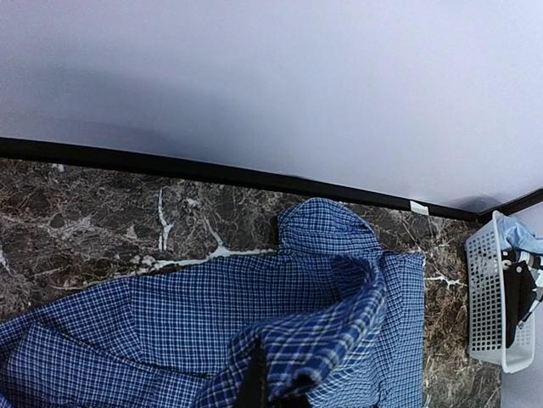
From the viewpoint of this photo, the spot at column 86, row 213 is 274 mm away.
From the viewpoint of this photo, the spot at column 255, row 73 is 238 mm away.
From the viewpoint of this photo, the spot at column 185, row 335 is 270 mm away.
